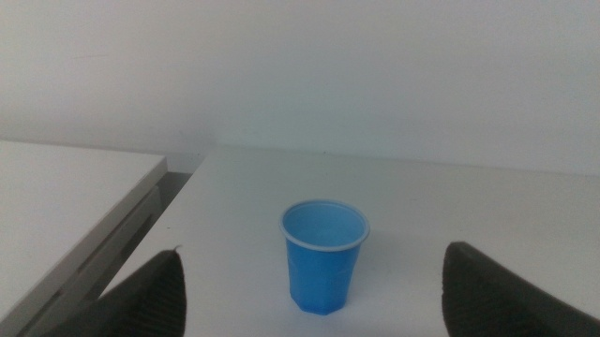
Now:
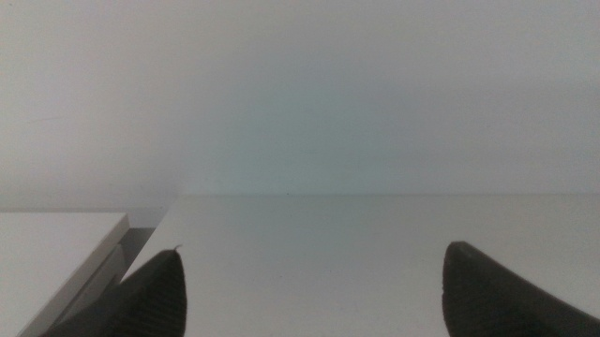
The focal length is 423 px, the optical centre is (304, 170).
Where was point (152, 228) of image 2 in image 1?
[188, 174]
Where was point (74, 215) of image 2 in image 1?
[115, 154]
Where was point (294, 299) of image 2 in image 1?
hidden
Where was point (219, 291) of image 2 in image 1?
[252, 240]
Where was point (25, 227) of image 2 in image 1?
[68, 161]
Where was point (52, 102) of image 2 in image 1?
[98, 39]
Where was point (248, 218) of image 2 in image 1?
[284, 173]
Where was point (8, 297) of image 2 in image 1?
[49, 225]
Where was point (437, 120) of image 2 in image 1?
[492, 88]
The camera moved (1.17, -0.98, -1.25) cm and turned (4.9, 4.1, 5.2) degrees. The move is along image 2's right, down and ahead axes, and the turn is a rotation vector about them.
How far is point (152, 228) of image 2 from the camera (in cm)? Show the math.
Same point in image 1: (188, 174)
Lens distortion: small
With the camera's turn undone = (188, 174) rotated by (-4.9, -4.1, -5.2) degrees = (157, 223)
Disparity in x = 157 - 152 = 5 px, too small to triangulate
Depth by eye ≈ 69.1 cm
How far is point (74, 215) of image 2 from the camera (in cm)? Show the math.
Same point in image 1: (115, 154)
Lens distortion: small
With the camera's turn undone = (115, 154) rotated by (-4.9, -4.1, -5.2) degrees = (78, 210)
Disparity in y = 210 - 215 = -5 px, too small to triangulate
Depth by eye ≈ 61.8 cm
